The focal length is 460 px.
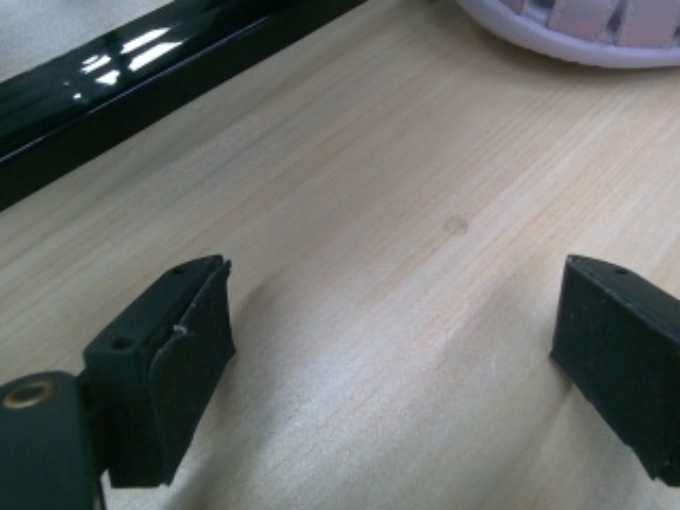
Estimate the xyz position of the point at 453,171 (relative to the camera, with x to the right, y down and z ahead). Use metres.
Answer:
(0.032, -0.024, 0.129)

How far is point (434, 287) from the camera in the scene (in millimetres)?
112

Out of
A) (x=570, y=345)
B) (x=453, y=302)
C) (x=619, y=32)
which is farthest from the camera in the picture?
(x=619, y=32)

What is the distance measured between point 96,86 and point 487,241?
0.114 meters

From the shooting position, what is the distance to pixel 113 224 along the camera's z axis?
0.122m

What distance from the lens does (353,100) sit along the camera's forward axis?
0.468 ft

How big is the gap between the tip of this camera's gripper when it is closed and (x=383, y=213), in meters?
0.021

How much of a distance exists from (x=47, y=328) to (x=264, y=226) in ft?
0.183

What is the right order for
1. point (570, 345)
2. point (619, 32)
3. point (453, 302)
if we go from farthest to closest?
point (619, 32)
point (453, 302)
point (570, 345)

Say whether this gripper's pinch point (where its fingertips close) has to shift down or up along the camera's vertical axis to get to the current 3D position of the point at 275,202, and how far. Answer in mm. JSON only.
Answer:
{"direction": "up", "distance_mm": 22}

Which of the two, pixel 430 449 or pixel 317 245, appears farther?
pixel 317 245

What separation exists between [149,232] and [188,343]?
5.7 centimetres

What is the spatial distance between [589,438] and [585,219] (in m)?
0.056

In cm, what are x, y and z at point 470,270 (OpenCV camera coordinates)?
(3.3, 0.4, 11.4)

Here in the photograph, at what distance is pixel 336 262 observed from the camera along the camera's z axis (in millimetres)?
116

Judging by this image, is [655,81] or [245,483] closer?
[245,483]

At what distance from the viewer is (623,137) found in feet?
0.441

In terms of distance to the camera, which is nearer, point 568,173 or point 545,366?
point 545,366

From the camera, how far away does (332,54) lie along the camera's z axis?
15.3 cm

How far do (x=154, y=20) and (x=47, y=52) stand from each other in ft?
0.144

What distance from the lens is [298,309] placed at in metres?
0.110

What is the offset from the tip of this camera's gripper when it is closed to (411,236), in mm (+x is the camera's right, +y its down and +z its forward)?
(7, -12, 6)

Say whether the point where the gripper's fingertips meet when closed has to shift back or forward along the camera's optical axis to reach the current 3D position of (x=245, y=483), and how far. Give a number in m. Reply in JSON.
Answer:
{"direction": "back", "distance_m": 0.021}

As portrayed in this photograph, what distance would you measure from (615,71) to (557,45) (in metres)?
0.027

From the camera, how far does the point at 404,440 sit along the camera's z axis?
9.5 cm

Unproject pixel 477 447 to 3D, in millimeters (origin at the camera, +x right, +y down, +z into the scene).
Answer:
(28, 40, 94)

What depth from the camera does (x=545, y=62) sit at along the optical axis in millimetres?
151
